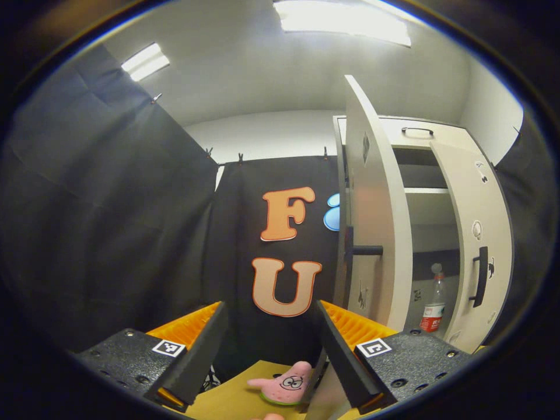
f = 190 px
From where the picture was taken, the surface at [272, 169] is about 103.3 cm away.
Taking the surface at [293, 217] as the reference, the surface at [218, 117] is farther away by 140.7 cm.
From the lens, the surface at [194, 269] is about 73.1 cm away.
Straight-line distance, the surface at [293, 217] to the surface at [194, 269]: 52.8 cm.
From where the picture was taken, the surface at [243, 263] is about 82.5 cm away.
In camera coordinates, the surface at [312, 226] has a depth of 82.6 cm.
